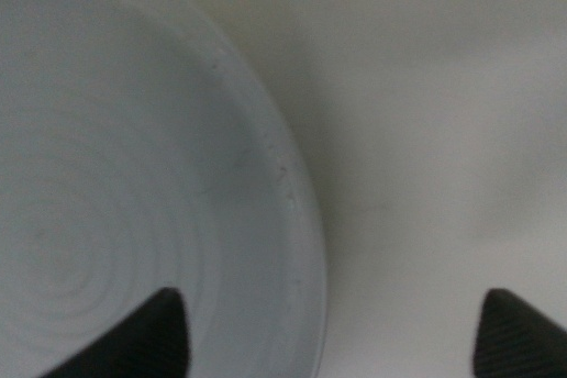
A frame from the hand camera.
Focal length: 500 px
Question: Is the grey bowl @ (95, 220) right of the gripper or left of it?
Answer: left

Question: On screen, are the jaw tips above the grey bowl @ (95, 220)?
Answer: no

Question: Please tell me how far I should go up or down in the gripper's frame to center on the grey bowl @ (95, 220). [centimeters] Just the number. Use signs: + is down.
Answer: -0.8

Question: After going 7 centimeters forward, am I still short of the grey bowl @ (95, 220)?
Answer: no

